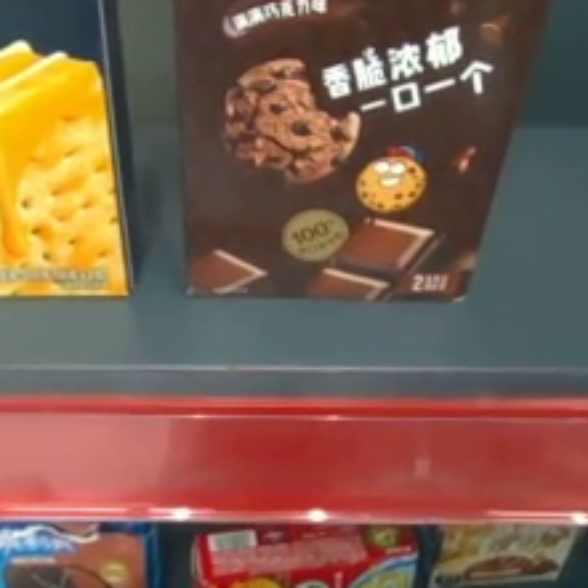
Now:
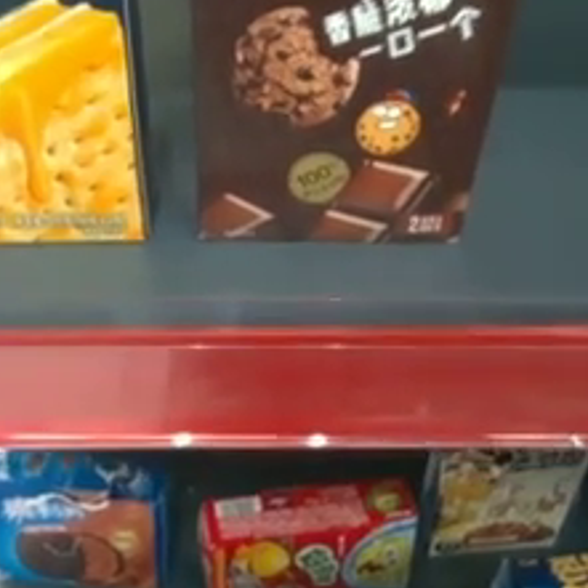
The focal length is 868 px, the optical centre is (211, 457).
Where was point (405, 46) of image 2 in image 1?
[411, 100]
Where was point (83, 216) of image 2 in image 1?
[62, 271]
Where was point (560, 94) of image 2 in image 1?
[573, 135]
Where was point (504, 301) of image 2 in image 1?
[514, 371]
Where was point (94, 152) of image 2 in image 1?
[73, 206]
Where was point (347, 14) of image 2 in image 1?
[347, 67]
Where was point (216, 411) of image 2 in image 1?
[208, 483]
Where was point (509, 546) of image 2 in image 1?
[512, 581]
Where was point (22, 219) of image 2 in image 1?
out of view
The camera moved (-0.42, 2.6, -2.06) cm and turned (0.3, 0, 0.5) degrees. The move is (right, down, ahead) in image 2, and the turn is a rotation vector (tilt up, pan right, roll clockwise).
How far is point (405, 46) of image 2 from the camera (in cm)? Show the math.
In image 1: (411, 100)
Lens distortion: small
Without the rotation = (411, 100) rotated by (-0.3, 0, -0.5) degrees = (407, 104)
Disparity in y = 104 - 46 = 58 px
Pixels from centre = 104 - 457 = -353 px
Depth = (focal length * move down - pixels from centre * move ahead) / disparity = (868 * 2.6 - (-353) * (-2.06)) / 58 = (2256.8 - 727.18) / 58 = 1529.62 / 58 = 26.4 cm
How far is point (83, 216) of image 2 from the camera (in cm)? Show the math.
In image 1: (62, 271)
Lens distortion: small
Without the rotation = (62, 271) rotated by (-0.3, 0, -0.5) degrees = (61, 277)
Disparity in y = 277 - 216 = 61 px
Pixels from centre = 277 - 457 = -180 px
Depth = (focal length * move down - pixels from centre * move ahead) / disparity = (868 * 2.6 - (-180) * (-2.06)) / 61 = (2256.8 - 370.8) / 61 = 1886 / 61 = 30.9 cm
